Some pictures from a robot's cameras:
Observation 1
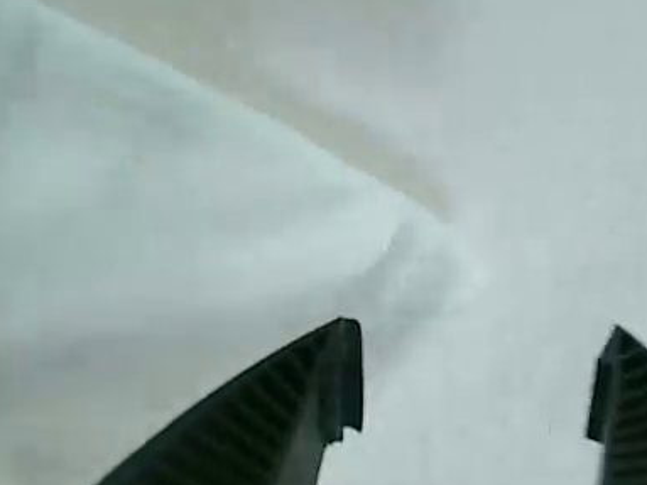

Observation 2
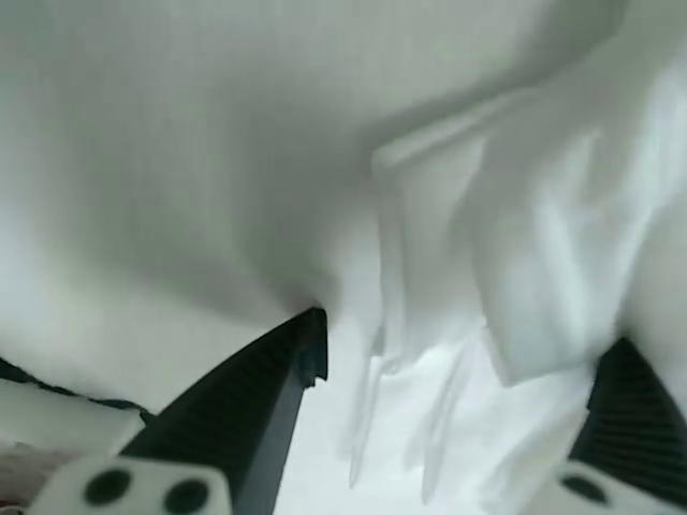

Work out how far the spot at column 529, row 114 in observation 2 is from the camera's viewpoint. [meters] 0.095
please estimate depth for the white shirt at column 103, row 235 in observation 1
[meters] 0.187
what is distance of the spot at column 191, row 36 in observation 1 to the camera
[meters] 0.171
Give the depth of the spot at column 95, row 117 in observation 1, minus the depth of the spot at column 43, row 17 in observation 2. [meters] 0.092
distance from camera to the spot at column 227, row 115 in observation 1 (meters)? 0.176
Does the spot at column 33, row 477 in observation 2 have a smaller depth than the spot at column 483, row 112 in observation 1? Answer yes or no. yes
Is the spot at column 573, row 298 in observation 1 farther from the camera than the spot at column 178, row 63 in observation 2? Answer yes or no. yes
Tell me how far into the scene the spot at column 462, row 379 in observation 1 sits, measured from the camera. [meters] 0.194
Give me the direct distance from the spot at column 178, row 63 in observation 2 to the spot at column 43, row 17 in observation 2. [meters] 0.026
